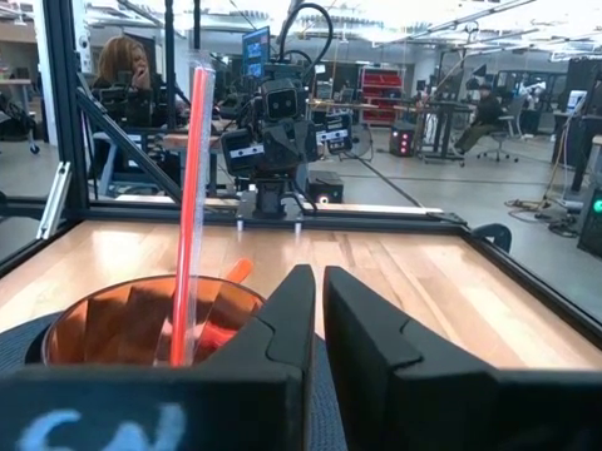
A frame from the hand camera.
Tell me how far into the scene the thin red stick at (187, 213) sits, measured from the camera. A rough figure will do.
Approximately 0.21 m
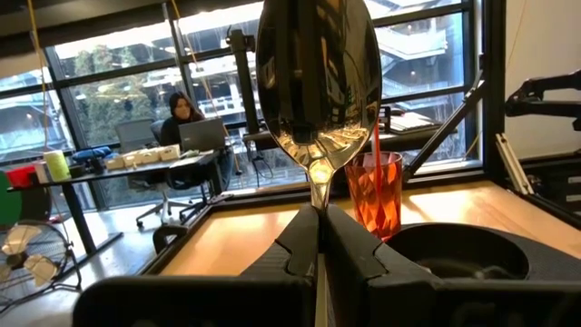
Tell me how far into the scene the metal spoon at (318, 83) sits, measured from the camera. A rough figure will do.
Approximately 0.10 m
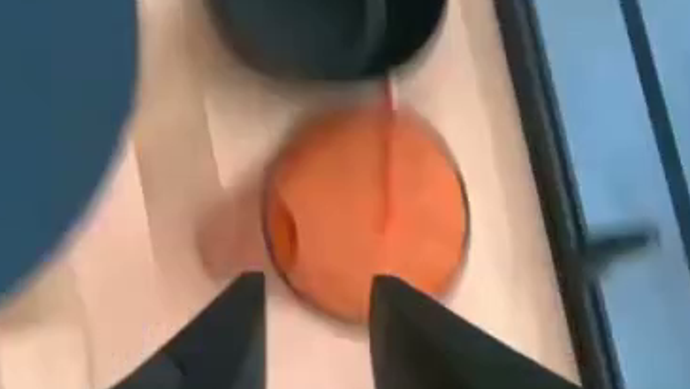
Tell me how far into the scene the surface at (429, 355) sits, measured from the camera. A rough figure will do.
Approximately 0.08 m
